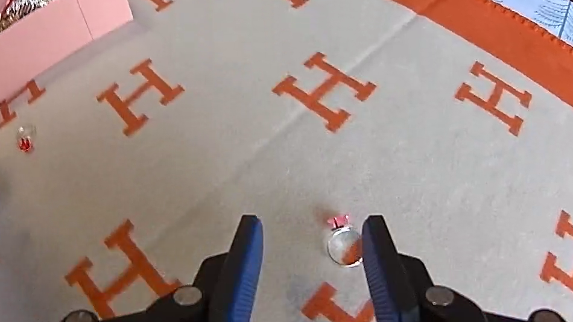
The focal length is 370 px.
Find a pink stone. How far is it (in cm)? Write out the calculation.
Location: (344, 240)
Edge pixels: (343, 214), (343, 266)
Size in pixels = 266 - 214 = 52 px
Physical size ≈ 2.3 cm
Depth = focal length * physical size / size in pixels = 370 * 2.3 / 52 = 16.4 cm
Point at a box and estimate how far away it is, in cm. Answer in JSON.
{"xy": [32, 52], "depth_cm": 20.3}
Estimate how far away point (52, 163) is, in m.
0.172
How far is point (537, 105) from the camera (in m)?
0.208
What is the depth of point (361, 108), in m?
0.202
